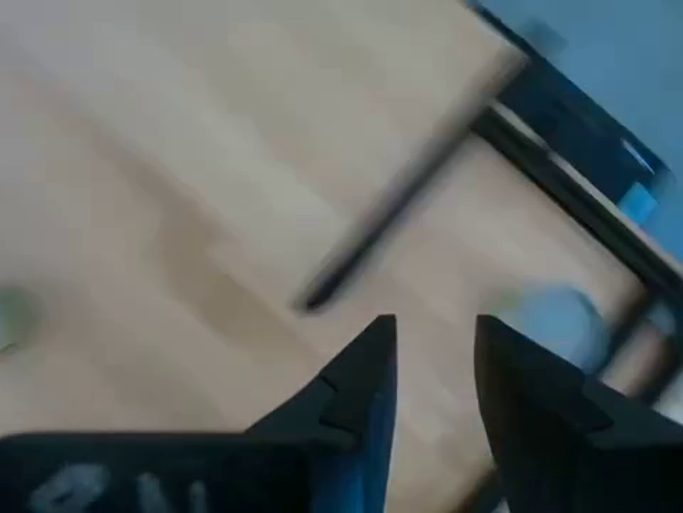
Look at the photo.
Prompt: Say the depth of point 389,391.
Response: about 8.1 cm

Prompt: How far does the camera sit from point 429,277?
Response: about 41.5 cm

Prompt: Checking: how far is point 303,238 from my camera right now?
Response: about 27.1 cm

